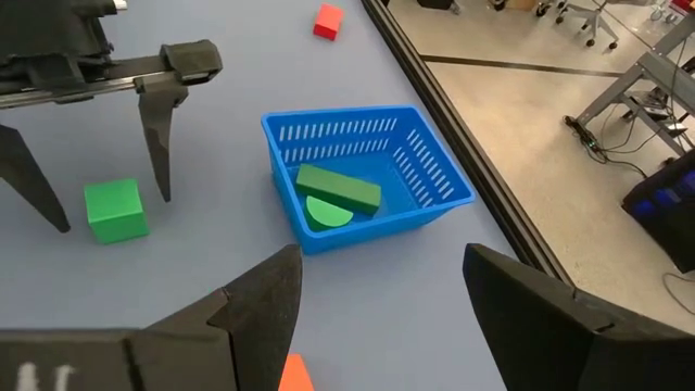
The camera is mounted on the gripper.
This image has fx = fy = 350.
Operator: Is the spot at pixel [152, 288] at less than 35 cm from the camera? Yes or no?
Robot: yes
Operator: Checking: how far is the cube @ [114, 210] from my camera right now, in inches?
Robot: about 8.6 in
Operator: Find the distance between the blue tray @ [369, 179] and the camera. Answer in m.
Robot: about 0.334 m
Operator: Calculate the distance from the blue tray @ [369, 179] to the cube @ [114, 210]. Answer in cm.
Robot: about 20.4 cm
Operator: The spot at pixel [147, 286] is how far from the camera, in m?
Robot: about 0.225 m
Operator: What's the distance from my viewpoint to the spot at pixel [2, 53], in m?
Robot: about 0.165 m
